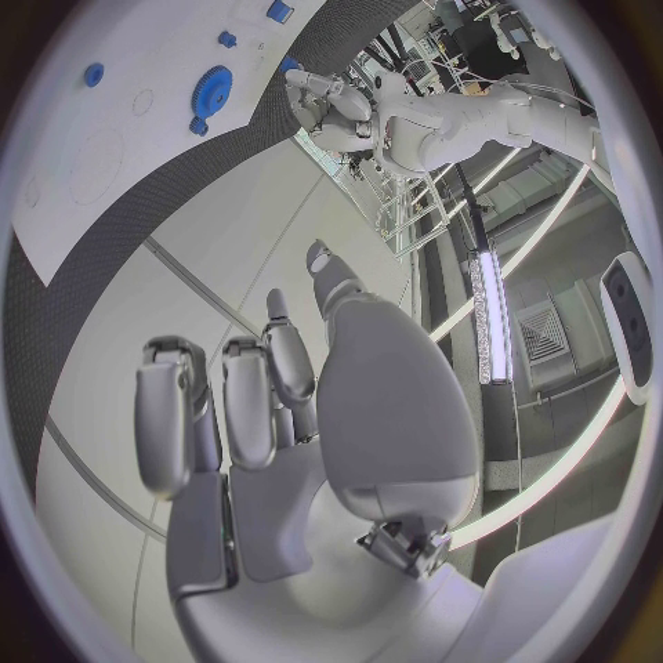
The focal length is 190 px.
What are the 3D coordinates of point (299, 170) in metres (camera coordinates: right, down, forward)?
(-0.171, -0.809, 1.007)

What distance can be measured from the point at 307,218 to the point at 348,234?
0.320 meters

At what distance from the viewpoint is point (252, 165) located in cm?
84.9

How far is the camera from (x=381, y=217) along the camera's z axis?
282.4cm

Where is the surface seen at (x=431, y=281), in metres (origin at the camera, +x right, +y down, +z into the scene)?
(1.674, -0.639, 2.665)

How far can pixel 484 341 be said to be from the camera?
47.6cm

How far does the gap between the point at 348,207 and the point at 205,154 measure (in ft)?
3.820

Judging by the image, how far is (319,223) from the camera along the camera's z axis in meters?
1.123

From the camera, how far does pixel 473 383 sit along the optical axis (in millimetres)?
1756

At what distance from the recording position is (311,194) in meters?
1.071

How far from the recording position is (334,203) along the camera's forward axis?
116.2 centimetres

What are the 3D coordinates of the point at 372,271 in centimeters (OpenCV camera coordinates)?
(34.9, -36.5, 137.3)

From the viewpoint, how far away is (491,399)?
60.77 inches

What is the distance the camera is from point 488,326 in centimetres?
47.4

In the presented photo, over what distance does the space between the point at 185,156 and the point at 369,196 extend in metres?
3.159
